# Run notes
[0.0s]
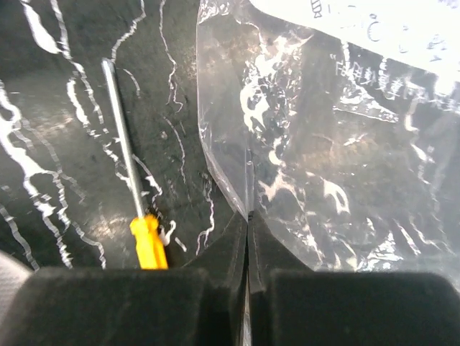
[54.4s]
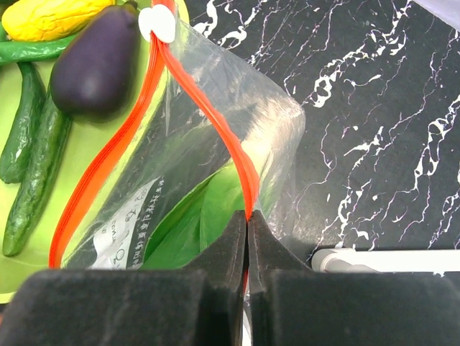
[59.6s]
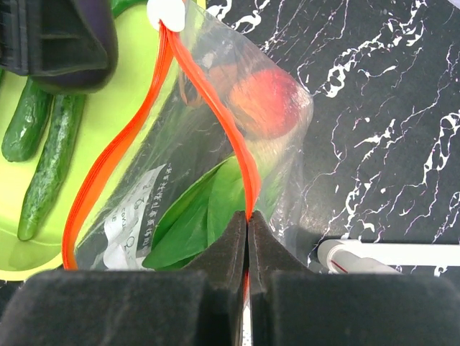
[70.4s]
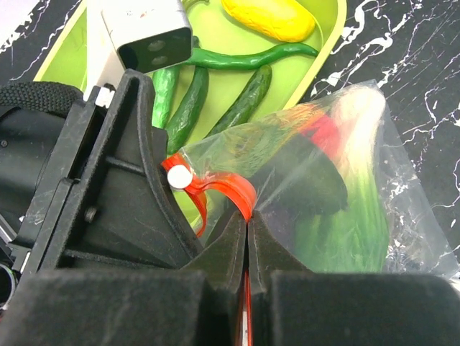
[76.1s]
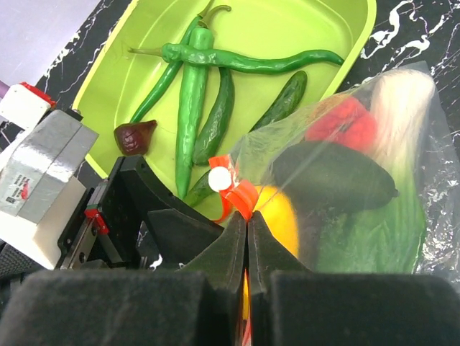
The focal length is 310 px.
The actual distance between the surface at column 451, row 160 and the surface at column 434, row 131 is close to 37 mm.
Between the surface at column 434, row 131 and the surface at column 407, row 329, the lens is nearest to the surface at column 407, row 329.
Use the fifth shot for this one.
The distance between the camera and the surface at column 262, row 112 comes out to 413 mm.
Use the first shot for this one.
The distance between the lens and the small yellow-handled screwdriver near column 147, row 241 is 199 mm.
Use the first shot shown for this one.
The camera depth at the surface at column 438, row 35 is 157 mm.
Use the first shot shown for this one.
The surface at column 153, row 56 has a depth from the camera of 178 mm.
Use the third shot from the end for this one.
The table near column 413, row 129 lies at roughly 380 mm from the camera.
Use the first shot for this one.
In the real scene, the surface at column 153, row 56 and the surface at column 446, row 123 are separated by 171 mm, point to point.
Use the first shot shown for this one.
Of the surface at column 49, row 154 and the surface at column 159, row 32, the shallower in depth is the surface at column 159, row 32.
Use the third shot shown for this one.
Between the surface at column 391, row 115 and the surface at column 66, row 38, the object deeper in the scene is the surface at column 391, row 115.
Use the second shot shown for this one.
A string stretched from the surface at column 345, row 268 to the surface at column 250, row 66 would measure 260 mm.
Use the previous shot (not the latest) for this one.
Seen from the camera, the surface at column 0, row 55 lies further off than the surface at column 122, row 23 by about 345 mm.
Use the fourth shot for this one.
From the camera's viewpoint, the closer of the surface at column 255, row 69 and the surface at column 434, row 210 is the surface at column 434, row 210.
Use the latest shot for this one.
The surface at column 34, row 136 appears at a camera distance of 141 mm.
